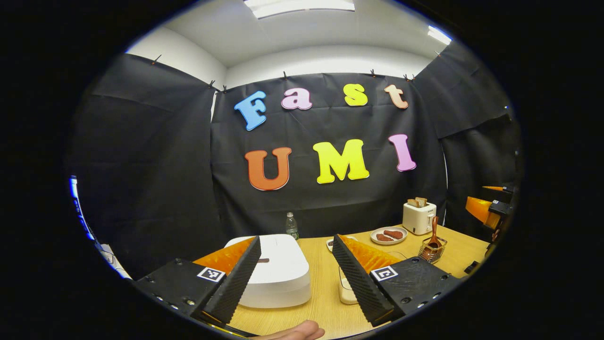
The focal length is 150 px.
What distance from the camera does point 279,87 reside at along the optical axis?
102.0 centimetres

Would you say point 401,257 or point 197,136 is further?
point 197,136

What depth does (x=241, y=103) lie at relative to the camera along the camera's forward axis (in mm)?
1008

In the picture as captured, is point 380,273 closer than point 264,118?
Yes

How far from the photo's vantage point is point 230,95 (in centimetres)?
102.4

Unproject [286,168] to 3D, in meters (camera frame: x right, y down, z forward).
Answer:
(-0.100, -0.026, 0.975)

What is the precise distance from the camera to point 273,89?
1.019 metres

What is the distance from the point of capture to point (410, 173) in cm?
87.7

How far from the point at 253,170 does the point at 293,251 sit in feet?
2.433

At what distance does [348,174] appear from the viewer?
3.113 feet

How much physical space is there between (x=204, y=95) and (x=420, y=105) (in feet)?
5.886

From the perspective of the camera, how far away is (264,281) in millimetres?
216

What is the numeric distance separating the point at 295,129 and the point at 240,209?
2.412 feet

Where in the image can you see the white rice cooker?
(278, 276)

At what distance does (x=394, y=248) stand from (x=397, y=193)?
0.499 metres

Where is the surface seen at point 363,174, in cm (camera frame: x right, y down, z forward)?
(40.1, 2.0, 93.2)

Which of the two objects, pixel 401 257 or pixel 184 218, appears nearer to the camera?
pixel 401 257

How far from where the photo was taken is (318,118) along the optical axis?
0.997m
